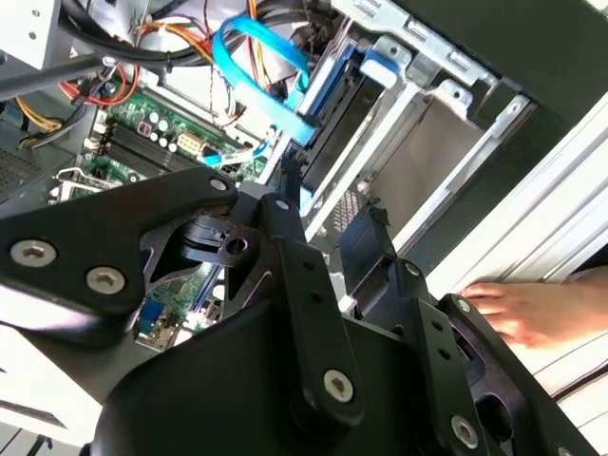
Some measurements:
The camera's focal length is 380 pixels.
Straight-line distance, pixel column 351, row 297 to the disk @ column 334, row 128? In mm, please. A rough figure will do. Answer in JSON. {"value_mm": 93}
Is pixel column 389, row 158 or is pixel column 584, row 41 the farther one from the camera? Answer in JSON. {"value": "pixel column 389, row 158"}
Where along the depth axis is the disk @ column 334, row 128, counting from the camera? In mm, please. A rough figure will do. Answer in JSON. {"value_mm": 188}
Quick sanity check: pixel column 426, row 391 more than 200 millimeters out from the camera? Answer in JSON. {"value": false}
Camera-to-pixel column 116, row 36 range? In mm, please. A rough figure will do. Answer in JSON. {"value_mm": 258}
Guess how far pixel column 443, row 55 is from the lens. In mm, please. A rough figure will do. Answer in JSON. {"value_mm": 154}
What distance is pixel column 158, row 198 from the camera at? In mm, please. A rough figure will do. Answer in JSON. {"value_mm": 90}
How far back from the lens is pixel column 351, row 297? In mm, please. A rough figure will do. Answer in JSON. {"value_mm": 130}
